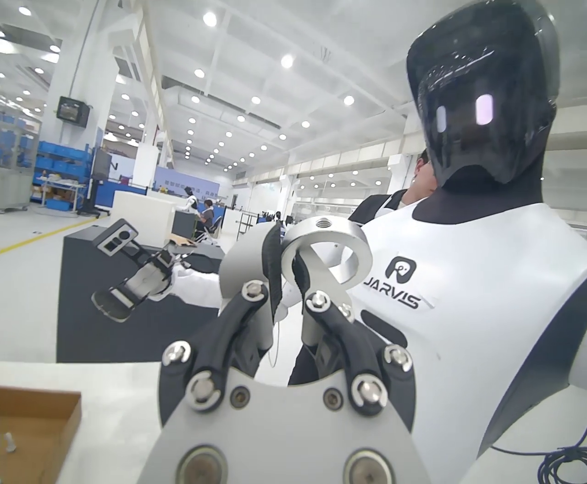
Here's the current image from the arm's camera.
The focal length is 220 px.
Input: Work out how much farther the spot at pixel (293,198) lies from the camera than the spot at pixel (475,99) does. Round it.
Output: About 7.4 meters.
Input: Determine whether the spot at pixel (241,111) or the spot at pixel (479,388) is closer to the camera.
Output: The spot at pixel (479,388).
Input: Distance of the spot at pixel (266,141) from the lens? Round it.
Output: About 7.6 meters.
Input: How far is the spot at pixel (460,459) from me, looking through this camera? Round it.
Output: About 0.2 meters.
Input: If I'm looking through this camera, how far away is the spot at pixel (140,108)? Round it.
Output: About 6.4 meters.
